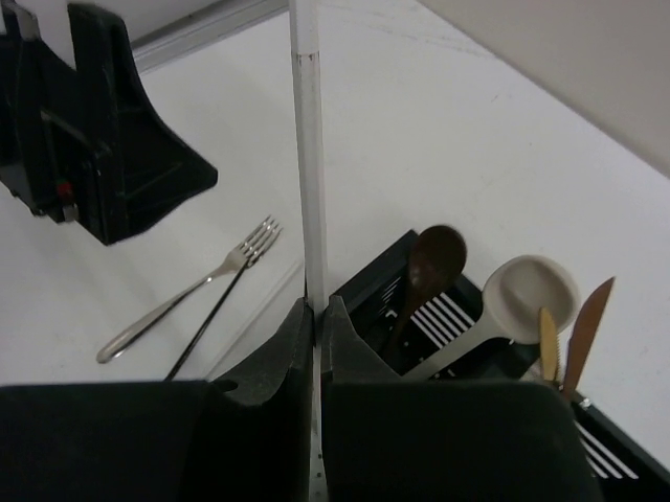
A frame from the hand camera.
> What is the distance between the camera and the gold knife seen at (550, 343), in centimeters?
20.1 centimeters
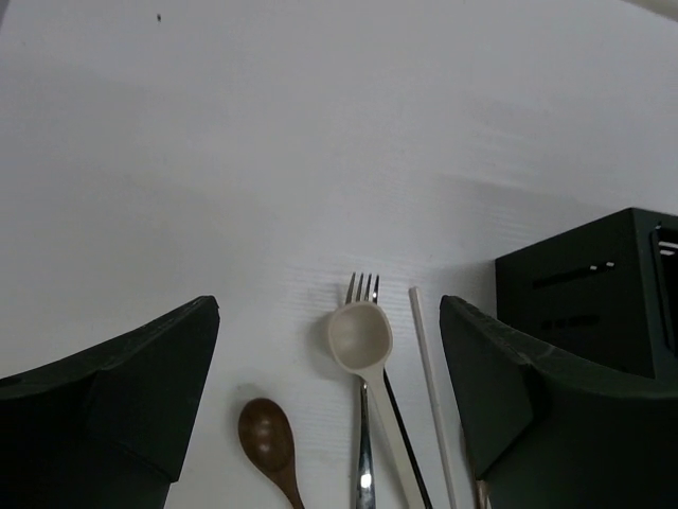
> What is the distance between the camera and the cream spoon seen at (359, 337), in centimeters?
29.6 centimeters
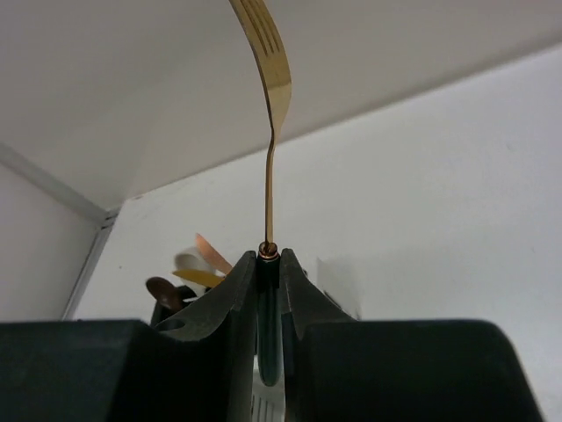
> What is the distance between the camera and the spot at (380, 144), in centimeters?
55.9 centimeters
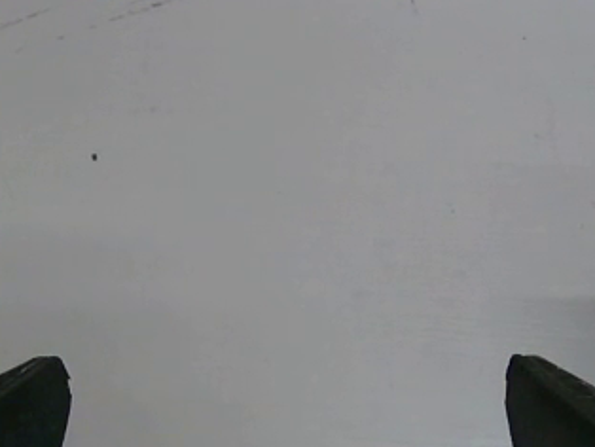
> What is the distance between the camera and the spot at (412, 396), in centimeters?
36.7 centimeters
